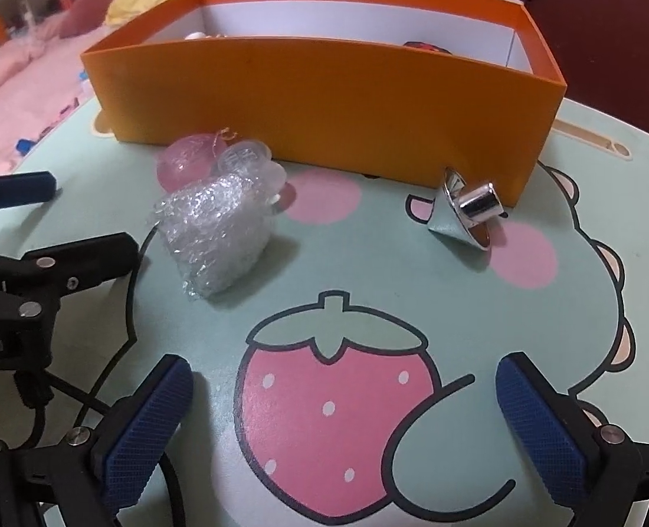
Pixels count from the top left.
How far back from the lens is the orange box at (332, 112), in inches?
5.6 in.
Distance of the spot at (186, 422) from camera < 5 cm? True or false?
False.
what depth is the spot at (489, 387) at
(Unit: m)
0.108 m.
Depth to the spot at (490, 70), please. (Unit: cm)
10.3 cm.
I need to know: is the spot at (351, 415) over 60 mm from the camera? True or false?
True.
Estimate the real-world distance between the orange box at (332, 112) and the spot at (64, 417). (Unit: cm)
16.4 cm.
